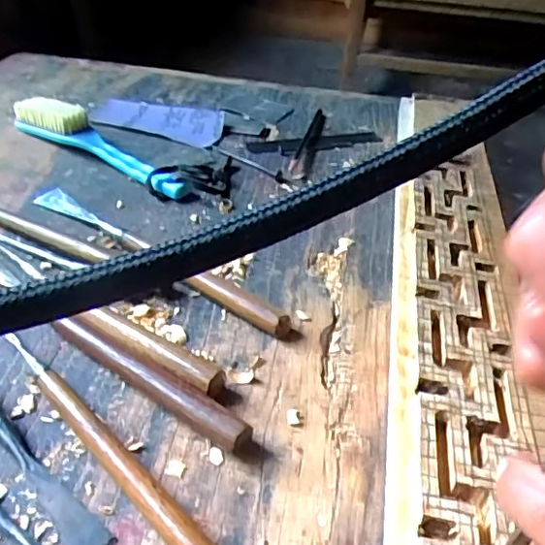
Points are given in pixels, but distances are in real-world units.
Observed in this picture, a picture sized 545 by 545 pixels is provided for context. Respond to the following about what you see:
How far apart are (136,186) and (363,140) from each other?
0.838 ft

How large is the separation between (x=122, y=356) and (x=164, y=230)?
0.509 feet

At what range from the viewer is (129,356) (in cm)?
33.6

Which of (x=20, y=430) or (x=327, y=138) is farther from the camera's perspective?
(x=327, y=138)

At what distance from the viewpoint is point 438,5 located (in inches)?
68.76

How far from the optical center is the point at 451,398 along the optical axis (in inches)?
11.98

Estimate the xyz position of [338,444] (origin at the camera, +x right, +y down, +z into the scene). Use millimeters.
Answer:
(37, 95, 313)

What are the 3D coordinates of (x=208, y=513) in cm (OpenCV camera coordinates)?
(-3.2, 11.9, 27.8)

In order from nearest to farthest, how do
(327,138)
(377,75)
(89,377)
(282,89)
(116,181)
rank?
(89,377)
(116,181)
(327,138)
(282,89)
(377,75)

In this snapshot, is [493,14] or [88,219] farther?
[493,14]

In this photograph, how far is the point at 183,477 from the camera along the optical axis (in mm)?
292

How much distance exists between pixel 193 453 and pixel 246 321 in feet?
0.34

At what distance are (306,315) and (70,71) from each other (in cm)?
52.6

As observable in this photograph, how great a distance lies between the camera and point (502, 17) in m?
1.77

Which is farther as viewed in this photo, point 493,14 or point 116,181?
point 493,14

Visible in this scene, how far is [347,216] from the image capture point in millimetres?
494

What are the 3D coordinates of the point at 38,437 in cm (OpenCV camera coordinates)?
(-12.8, 9.0, 30.8)

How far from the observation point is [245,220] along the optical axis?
1.588 ft

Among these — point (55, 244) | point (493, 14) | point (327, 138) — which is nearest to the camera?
point (55, 244)

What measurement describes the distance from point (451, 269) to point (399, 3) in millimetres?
1669

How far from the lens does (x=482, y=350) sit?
0.34 m

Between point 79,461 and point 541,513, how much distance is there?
22.2 centimetres

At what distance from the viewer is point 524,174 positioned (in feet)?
5.99
